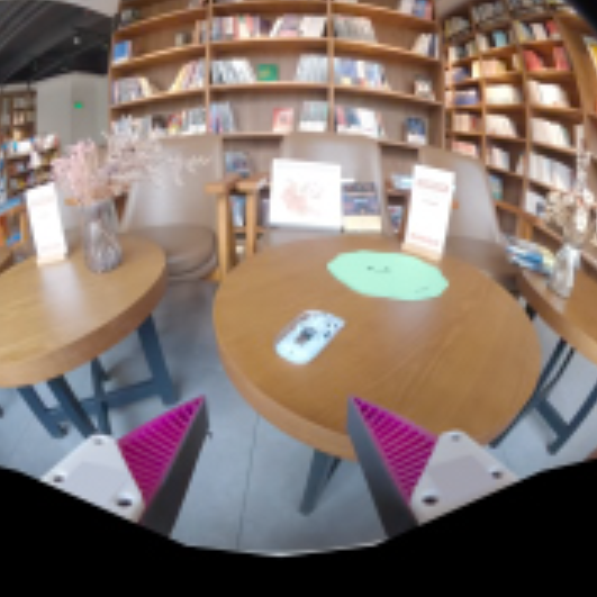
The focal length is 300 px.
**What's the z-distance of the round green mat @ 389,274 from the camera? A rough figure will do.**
0.57 meters

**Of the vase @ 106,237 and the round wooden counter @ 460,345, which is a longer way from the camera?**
the vase

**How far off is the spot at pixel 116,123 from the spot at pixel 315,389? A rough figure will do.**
2.49 meters

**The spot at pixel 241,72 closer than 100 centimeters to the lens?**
no

